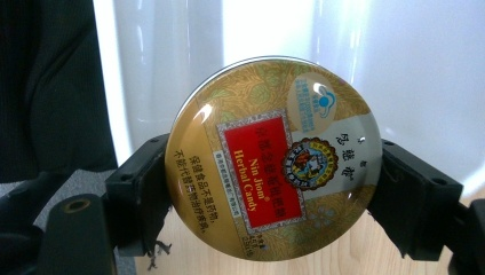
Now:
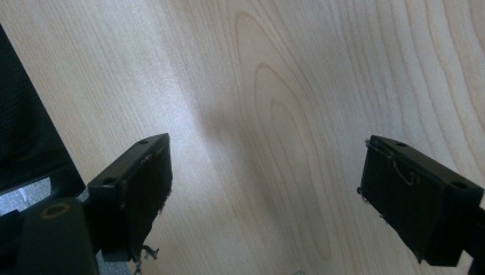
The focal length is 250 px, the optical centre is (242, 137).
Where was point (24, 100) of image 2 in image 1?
[99, 163]
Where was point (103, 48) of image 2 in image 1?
hidden
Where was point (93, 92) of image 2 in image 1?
hidden
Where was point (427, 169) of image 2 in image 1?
on the gripper
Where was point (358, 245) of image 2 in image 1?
out of view
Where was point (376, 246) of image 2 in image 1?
out of view
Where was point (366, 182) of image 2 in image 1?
on the gripper
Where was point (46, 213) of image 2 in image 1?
on the gripper
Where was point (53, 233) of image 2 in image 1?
on the gripper
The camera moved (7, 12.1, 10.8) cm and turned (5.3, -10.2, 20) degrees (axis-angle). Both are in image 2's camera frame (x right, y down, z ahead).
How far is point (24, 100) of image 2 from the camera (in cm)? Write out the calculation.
Match in image 1: (99, 163)
Lens distortion: small
Corrected for the turn = (99, 163) rotated by (-5.3, 10.2, -20) degrees = (170, 221)
Parallax in x = 170 - 24 = 146 px
Pixels from centre = 170 - 242 = -72 px
Depth = (focal length × move right - pixels from centre × move ahead) / parallax = (250 × 7 - (-72) × 10.8) / 146 = (1750 - (-777.6)) / 146 = 2527.6 / 146 = 17.3 cm
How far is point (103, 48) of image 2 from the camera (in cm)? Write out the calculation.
Match in image 1: hidden, so can't triangulate
Estimated depth ≈ 13.8 cm
